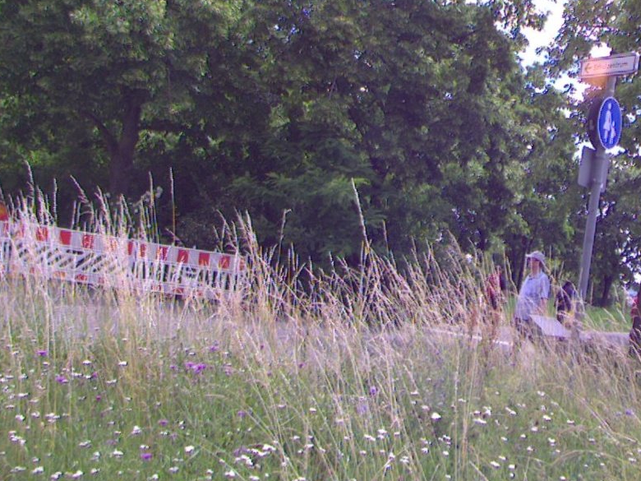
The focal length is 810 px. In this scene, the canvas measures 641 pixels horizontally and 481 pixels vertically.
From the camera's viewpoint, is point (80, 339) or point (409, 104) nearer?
point (80, 339)

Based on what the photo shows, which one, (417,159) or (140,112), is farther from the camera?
(140,112)

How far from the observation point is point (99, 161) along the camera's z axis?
23074mm

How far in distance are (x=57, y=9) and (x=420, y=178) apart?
777cm

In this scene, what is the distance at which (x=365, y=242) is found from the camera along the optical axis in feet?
55.2

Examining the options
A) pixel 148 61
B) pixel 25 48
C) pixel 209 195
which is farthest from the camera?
pixel 209 195

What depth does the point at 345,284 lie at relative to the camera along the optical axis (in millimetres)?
17315

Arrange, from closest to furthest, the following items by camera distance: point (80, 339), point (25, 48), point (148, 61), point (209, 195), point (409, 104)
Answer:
point (80, 339)
point (148, 61)
point (25, 48)
point (409, 104)
point (209, 195)

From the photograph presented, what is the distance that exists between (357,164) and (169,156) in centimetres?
447

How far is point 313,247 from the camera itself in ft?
54.8

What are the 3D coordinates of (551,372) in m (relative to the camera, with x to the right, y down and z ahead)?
(1.57, 0.87, 5.38)

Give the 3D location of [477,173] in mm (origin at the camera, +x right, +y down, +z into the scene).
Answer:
(4031, -1647, 20533)

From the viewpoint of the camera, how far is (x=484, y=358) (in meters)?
5.21

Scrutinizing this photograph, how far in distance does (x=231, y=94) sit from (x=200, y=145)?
302 centimetres

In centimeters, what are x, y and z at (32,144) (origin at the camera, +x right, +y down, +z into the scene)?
(-687, -225, 2167)

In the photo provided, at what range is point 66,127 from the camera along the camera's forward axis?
2256cm

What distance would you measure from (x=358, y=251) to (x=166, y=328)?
12111 millimetres

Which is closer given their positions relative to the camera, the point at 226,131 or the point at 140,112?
the point at 226,131

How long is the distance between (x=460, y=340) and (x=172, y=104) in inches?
485

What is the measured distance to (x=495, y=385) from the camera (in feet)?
17.1

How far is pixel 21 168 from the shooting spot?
2157 cm

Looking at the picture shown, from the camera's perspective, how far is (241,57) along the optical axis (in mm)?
18240

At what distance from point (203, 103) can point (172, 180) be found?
4.16 meters
